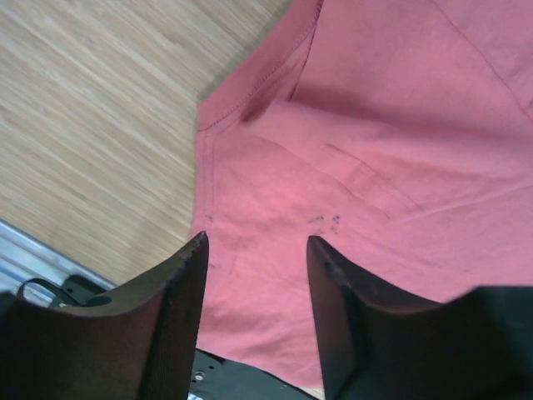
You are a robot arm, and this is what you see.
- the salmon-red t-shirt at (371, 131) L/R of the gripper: Right
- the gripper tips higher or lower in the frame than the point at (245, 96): Lower
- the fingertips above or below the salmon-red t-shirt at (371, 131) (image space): Below
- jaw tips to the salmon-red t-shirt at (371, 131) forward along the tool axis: 4 inches
